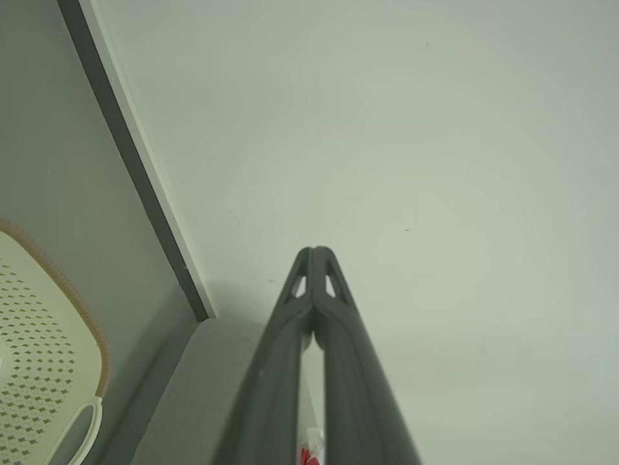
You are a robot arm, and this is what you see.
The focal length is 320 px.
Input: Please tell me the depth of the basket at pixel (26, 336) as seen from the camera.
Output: 41.3 cm
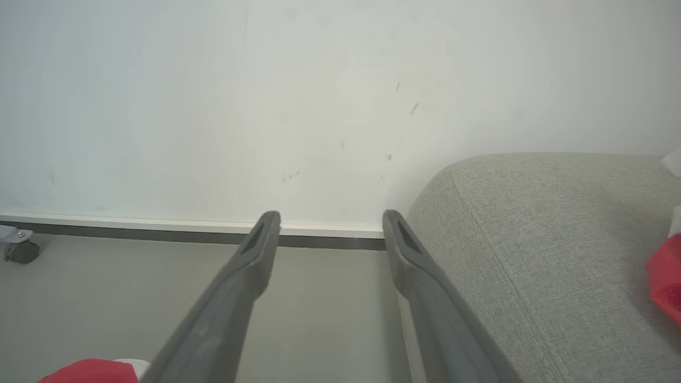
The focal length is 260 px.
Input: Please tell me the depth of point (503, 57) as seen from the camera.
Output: 37.9 cm
